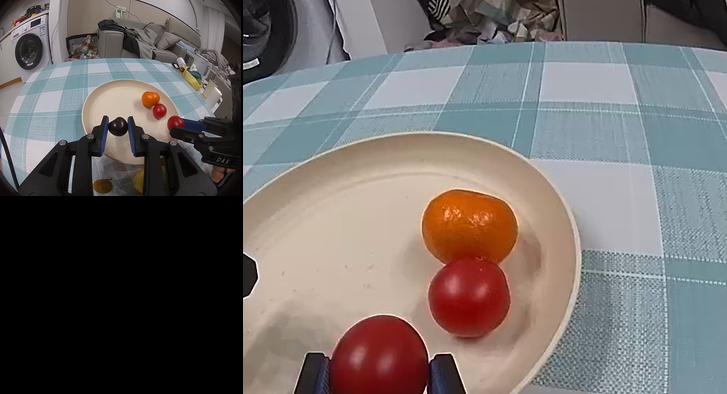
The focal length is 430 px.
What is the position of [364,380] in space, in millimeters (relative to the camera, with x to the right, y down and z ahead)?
(-30, 47, 101)

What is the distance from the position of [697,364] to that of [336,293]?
172 mm

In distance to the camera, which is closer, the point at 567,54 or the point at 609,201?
the point at 609,201

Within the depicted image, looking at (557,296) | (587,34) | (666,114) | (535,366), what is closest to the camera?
(535,366)

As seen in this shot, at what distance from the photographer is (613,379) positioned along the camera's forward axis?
15.6 centimetres

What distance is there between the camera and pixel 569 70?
365 millimetres

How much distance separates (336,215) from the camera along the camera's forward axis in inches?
9.61

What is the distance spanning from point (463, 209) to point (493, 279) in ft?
0.11

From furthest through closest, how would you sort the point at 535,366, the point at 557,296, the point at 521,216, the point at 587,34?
the point at 587,34 → the point at 521,216 → the point at 557,296 → the point at 535,366

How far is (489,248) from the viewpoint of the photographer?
183 millimetres

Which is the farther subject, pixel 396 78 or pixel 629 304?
pixel 396 78

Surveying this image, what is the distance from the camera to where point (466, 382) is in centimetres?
15.9

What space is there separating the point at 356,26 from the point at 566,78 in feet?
3.59

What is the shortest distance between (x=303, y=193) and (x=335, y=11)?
117.3 centimetres

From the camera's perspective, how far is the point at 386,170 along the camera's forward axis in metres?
0.26

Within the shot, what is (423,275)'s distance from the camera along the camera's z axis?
20.4cm

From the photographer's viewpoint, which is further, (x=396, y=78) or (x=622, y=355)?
(x=396, y=78)

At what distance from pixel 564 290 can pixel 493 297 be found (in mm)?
28

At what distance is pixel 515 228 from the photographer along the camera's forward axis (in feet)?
0.63

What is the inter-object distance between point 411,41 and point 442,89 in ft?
4.01

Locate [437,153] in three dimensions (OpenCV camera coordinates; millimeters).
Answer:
(-27, -26, 258)

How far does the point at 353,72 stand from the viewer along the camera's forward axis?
44.1cm

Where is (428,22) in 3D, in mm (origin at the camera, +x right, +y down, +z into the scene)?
(-192, -704, 1628)
